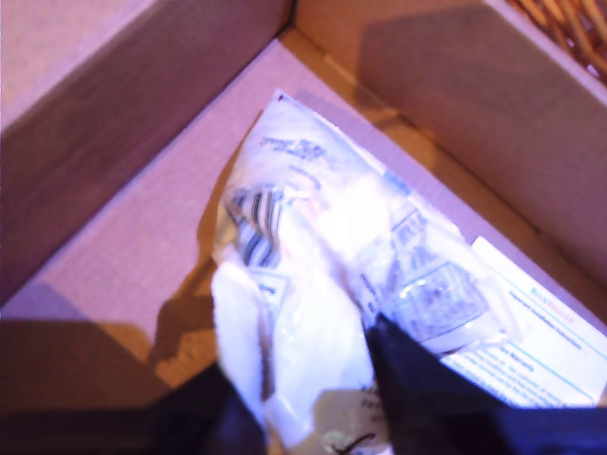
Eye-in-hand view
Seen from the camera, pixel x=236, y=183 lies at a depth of 121 millimetres.
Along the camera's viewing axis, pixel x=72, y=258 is 146 millimetres out.
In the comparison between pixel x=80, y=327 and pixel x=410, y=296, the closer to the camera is pixel x=410, y=296.
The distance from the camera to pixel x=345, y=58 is 174 millimetres.
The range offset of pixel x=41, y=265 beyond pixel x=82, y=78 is 45 millimetres.
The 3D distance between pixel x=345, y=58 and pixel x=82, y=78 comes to 106 millimetres.
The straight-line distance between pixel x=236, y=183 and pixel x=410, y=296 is 57 millimetres.
